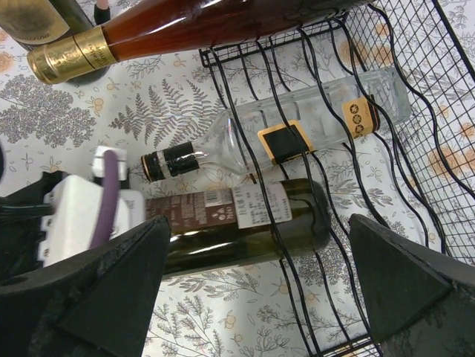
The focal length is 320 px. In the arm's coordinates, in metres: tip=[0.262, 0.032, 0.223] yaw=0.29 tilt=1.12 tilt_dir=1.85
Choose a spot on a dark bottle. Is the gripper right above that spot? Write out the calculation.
Dark bottle: pixel (40, 21)
Going straight down, the gripper lands at: (257, 240)
Offset right in the image ≈ -0.200 m
Offset up in the image ≈ 0.196 m
Image right, in the arm's axes = (cos(yaw), sin(yaw)) = (cos(0.29), sin(0.29)) = (0.958, 0.286)
Image up, in the arm's axes = (-sin(yaw), cos(yaw)) = (-0.286, 0.958)
Move = offset right × image right + offset up × image up = -0.200 × (0.958, 0.286) + 0.196 × (-0.286, 0.958) = (-0.248, 0.131) m
Target = tip + move = (0.262, 0.032) + (-0.248, 0.131) = (0.014, 0.163) m
Length of the move = √((-0.248)² + 0.131²) = 0.280 m
Lined up (within 0.02 m)? 0.280 ≥ 0.02, so no
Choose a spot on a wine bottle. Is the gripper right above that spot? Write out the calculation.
Wine bottle: pixel (164, 26)
Going straight down, the gripper lands at: (257, 240)
Offset right in the image ≈ -0.073 m
Offset up in the image ≈ 0.161 m
Image right, in the arm's axes = (cos(yaw), sin(yaw)) = (cos(0.29), sin(0.29)) = (0.958, 0.286)
Image up, in the arm's axes = (-sin(yaw), cos(yaw)) = (-0.286, 0.958)
Move = offset right × image right + offset up × image up = -0.073 × (0.958, 0.286) + 0.161 × (-0.286, 0.958) = (-0.116, 0.133) m
Target = tip + move = (0.262, 0.032) + (-0.116, 0.133) = (0.146, 0.165) m
Length of the move = √((-0.116)² + 0.133²) = 0.176 m
Lined up (within 0.02 m)? 0.176 ≥ 0.02, so no
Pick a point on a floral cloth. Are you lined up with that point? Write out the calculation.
Floral cloth: pixel (149, 107)
Going straight down, the gripper lands at: (257, 240)
Offset right in the image ≈ -0.133 m
Offset up in the image ≈ 0.168 m
Image right, in the arm's axes = (cos(yaw), sin(yaw)) = (cos(0.29), sin(0.29)) = (0.958, 0.286)
Image up, in the arm's axes = (-sin(yaw), cos(yaw)) = (-0.286, 0.958)
Move = offset right × image right + offset up × image up = -0.133 × (0.958, 0.286) + 0.168 × (-0.286, 0.958) = (-0.175, 0.123) m
Target = tip + move = (0.262, 0.032) + (-0.175, 0.123) = (0.087, 0.155) m
Length of the move = √((-0.175)² + 0.123²) = 0.214 m
Lined up (within 0.02 m)? 0.214 ≥ 0.02, so no
